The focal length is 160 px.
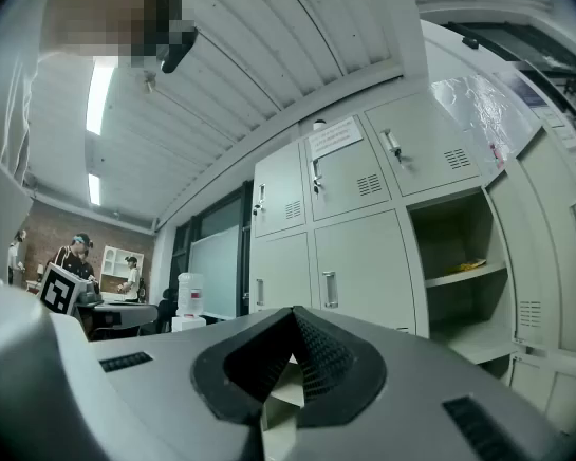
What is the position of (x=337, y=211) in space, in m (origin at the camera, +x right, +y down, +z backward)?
(0.161, -0.060, -0.504)

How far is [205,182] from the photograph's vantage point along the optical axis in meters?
2.185

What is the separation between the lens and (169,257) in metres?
3.141

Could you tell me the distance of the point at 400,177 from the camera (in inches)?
16.04

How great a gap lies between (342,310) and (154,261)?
4.451 m

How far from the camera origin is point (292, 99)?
53.03 inches

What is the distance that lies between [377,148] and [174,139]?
2218 millimetres

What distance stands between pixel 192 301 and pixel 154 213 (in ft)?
10.068

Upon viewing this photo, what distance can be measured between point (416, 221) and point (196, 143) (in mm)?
2311

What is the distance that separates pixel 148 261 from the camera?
3.244 m

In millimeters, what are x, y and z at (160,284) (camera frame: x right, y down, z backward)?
(-2759, 1174, -2841)

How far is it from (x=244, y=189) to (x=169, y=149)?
3.894 ft

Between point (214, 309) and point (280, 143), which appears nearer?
point (280, 143)

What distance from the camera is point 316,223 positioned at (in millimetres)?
539

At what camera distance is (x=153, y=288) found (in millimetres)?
2948

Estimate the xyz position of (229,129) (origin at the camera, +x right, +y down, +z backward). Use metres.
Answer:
(-0.679, -1.168, -1.620)

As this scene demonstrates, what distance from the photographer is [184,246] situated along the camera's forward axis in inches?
116.76

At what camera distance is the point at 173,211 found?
2881mm

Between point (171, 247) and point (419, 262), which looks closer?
point (419, 262)

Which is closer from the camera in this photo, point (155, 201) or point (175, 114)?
point (175, 114)

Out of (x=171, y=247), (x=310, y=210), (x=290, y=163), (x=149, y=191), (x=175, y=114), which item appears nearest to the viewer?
(x=310, y=210)

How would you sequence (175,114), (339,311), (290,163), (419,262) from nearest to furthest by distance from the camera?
(419,262), (339,311), (290,163), (175,114)

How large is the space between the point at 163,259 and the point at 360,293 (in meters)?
3.979
